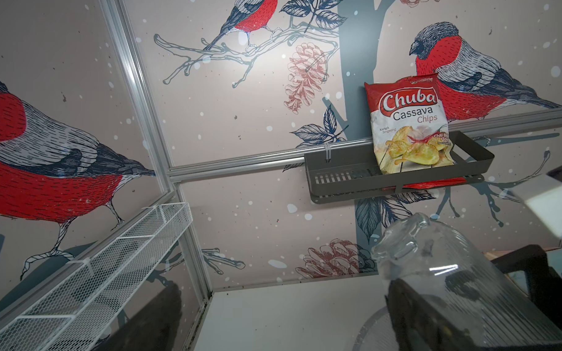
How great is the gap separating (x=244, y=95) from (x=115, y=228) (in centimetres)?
42.7

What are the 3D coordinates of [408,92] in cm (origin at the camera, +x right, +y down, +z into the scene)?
(31.1, -19.0, 50.6)

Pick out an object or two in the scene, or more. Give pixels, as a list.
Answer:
- clear ribbed jar [433, 264]

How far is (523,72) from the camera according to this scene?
54.0 centimetres

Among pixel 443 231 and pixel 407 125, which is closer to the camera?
pixel 443 231

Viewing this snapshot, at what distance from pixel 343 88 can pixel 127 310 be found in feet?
2.37

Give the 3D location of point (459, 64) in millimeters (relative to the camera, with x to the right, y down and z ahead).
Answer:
(471, -273, 543)

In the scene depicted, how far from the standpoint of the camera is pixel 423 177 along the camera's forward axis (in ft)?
1.50

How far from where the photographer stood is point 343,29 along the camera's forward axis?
0.53 meters

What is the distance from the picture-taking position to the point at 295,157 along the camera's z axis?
0.57 m

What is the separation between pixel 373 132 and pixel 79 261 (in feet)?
2.11

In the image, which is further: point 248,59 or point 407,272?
point 248,59

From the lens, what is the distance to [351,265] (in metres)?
0.73

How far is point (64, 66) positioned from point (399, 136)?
0.71m

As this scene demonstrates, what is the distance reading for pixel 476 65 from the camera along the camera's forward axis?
54.1 centimetres

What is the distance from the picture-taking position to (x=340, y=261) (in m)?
0.73

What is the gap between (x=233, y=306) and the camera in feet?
2.17

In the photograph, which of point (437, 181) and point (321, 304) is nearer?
point (437, 181)
